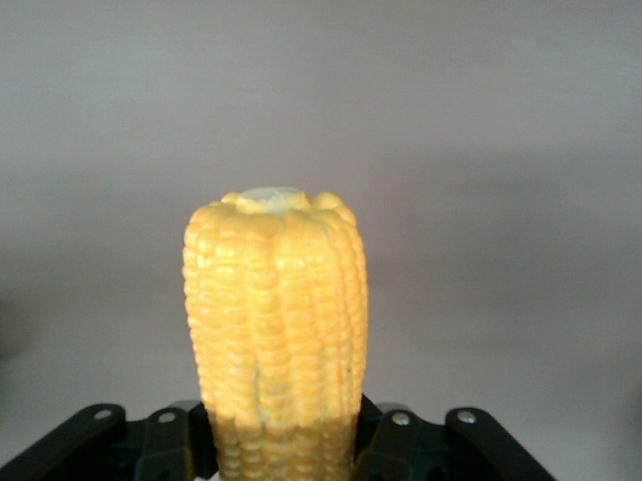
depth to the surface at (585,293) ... 36.5 cm.
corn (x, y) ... (275,321)
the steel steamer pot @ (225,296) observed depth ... Steel steamer pot not found.
